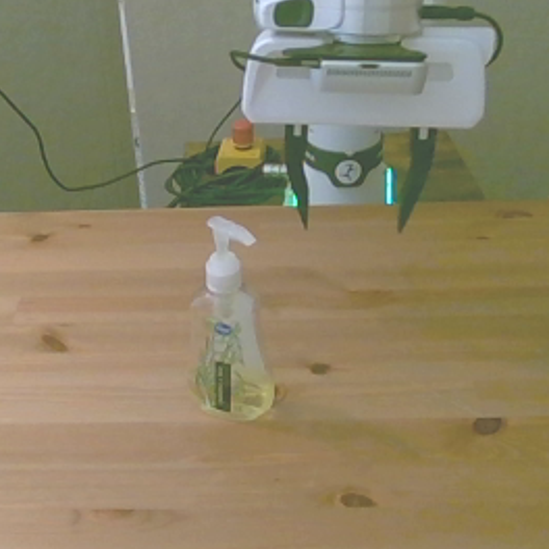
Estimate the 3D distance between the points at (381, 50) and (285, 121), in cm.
9.9
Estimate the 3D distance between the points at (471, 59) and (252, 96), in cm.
17.4
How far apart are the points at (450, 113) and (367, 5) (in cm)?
11.7
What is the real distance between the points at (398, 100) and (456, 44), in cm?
6.1
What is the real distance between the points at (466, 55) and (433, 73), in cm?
2.8
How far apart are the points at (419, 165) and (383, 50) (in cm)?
10.7
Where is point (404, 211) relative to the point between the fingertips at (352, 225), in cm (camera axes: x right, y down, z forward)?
4.2, -1.1, -2.3
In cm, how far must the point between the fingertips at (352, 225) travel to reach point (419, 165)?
8.2
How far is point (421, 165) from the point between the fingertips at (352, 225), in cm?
8.3
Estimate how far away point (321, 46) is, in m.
0.64
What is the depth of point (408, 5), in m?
0.61
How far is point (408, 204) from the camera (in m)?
0.71
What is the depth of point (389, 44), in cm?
63.9
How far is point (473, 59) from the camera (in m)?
0.64
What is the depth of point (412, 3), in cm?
61.6
